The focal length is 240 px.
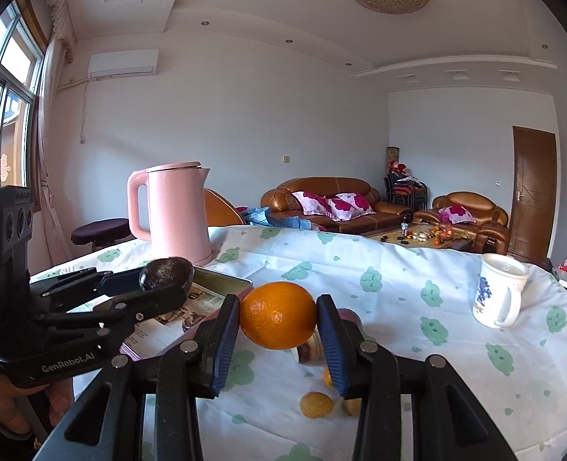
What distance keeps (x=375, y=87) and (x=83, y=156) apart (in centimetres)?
489.5

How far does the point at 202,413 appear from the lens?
160 millimetres

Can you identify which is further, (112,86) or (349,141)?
(349,141)

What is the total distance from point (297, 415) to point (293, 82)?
11.692 ft

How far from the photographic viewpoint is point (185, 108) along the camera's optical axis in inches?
88.38

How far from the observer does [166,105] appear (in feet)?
6.949

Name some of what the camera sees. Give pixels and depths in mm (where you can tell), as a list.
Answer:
- tin (224, 279): 363 mm
- white mug (500, 290)

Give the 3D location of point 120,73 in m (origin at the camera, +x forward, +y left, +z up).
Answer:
(1.643, 1.685, 1.688)

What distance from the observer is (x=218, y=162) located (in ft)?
8.528

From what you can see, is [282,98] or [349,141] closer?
[282,98]

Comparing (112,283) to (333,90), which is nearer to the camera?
(112,283)

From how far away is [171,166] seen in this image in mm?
432

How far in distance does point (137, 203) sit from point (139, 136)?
217.4cm

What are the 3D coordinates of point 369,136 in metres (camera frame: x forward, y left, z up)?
(3.912, -1.566, 1.728)

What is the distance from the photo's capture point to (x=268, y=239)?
551mm

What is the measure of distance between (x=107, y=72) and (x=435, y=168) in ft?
16.480

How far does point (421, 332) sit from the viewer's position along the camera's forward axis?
268 mm

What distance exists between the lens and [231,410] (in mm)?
169
